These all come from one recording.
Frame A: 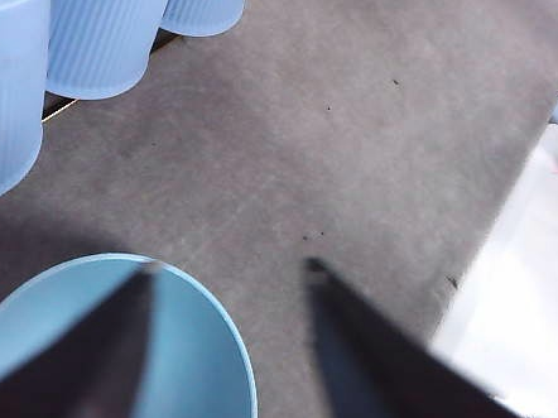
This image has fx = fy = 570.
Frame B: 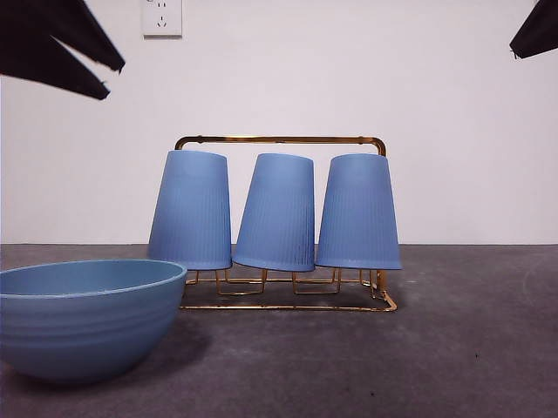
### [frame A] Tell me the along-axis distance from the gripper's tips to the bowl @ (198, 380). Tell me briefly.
Approximately 0.101 metres.

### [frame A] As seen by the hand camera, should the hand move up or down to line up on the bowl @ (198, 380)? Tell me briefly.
Direction: down.

